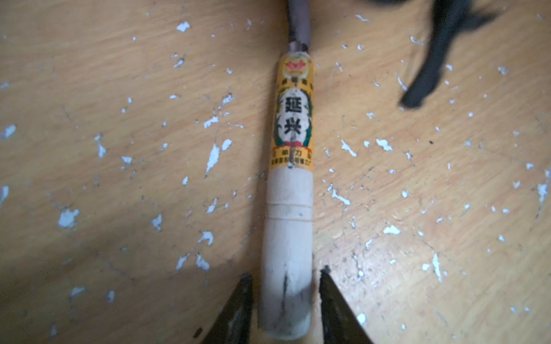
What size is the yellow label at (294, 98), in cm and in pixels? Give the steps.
Actual span ≈ 5.9 cm
Edges: (291, 166), (297, 52)
Span in the image = sqrt((297 - 291)^2 + (166 - 52)^2) = 114 px
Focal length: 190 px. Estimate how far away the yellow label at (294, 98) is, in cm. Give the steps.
Distance from the camera = focal length * actual span / span in the image = 190 * 5.9 / 114 = 9.8 cm
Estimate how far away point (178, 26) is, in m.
0.12
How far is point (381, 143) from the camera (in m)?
0.12
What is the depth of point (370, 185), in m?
0.12
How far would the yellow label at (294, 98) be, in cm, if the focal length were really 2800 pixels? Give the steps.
Distance from the camera = focal length * actual span / span in the image = 2800 * 5.9 / 114 = 144.9 cm
